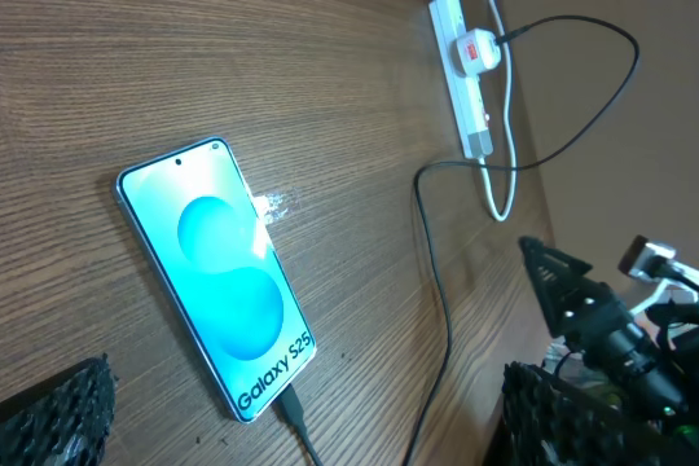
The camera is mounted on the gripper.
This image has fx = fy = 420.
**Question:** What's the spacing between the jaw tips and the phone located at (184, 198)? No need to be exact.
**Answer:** My estimate: 14 cm.

